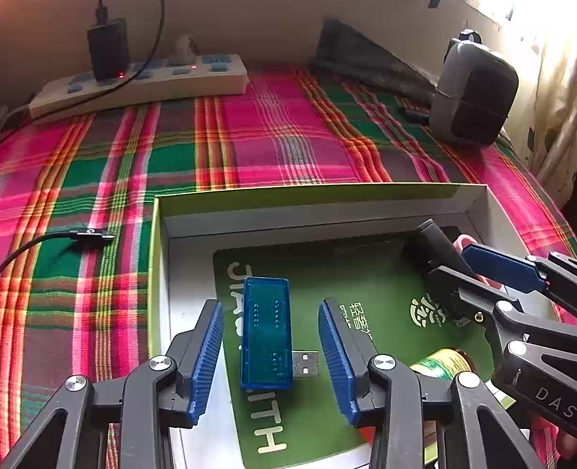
1. Estimate the distance from the camera to pixel <244, 34>.
Measured from the camera, pixel <244, 34> is 32.7 cm away.
2. Length of the straight line joining pixel <244, 34> and pixel <174, 99>?
The real-world distance between pixel <244, 34> and pixel <174, 99> is approximately 15.6 cm.
3. What's the straight distance from pixel <113, 42> over to pixel <331, 318>?
Straight-line distance, pixel <113, 42> to pixel <331, 318>: 32.3 cm.
4. depth from camera for pixel <174, 99>
The z-distance from the camera to pixel <174, 99> is 26.9 cm.
